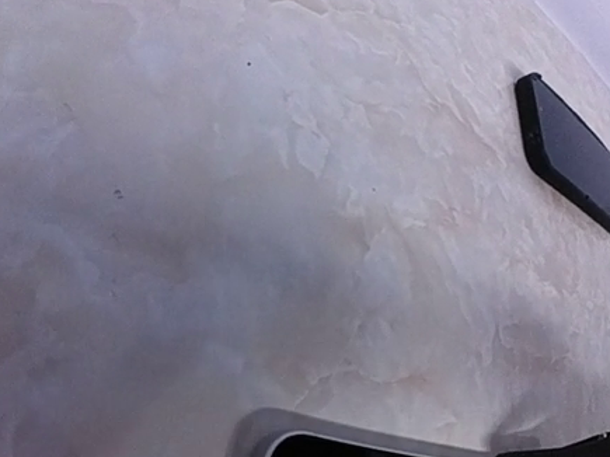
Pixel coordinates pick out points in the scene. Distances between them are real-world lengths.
Point <543, 443> and point <506, 436> sit about 3.6 centimeters from each other.
Comparing point <543, 443> and point <258, 2>, the smaller distance from the camera belongs to point <258, 2>.
The z-distance from the camera to point <309, 126> is 17.4 centimeters.
Along the camera's viewing axis, point <429, 331> is 18.2 centimeters out.
Between point <506, 436> and point <607, 403>, the one that comes first in depth is point <506, 436>.
The distance between the lens and point <403, 63> is 22.2 centimeters.
